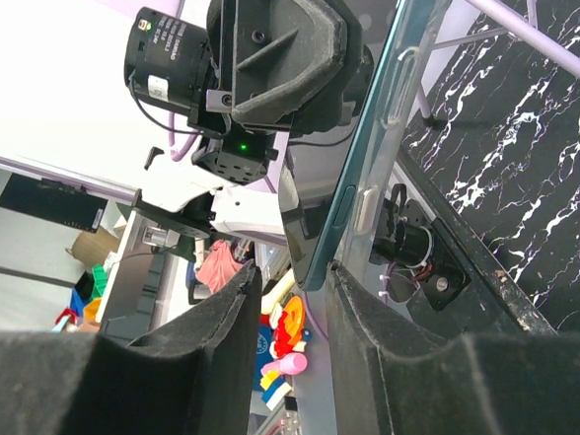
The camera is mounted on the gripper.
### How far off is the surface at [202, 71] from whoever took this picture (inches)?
9.9

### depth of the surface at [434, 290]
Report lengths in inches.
21.4

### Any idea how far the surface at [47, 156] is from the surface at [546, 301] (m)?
0.838

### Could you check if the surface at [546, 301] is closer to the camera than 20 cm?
No.

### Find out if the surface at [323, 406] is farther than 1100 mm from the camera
No.

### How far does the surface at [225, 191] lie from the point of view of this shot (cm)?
55.0

